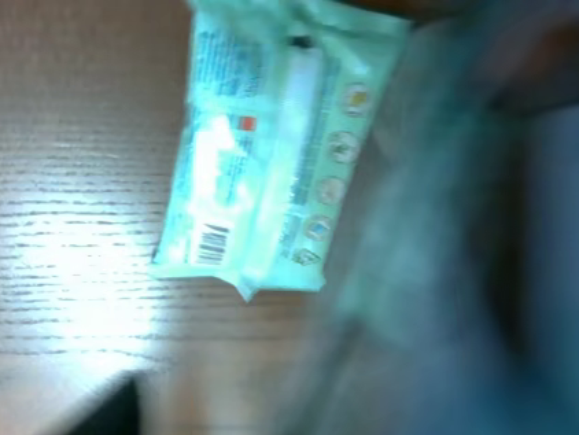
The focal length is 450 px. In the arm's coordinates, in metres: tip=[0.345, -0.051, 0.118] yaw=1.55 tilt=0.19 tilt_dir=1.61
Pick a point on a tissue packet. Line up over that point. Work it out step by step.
Tissue packet: pixel (292, 59)
Spot straight below the gripper: (229, 230)
Gap right in the picture ≈ 0.025 m
Gap up in the picture ≈ 0.067 m
Picture right, in the arm's axes = (cos(yaw), sin(yaw)) = (cos(1.55), sin(1.55)) = (0.021, 1.000)
Picture up, in the arm's axes = (-sin(yaw), cos(yaw)) = (-1.000, 0.021)
Move = gap right × picture right + gap up × picture up = 0.025 × (0.021, 1.000) + 0.067 × (-1.000, 0.021) = (-0.066, 0.026) m
Goal = tip + move = (0.345, -0.051) + (-0.066, 0.026) = (0.279, -0.025) m
Length of the move = √((-0.066)² + 0.026²) = 0.071 m
Lined up already (within 0.02 m)? 0.071 ≥ 0.02, so no
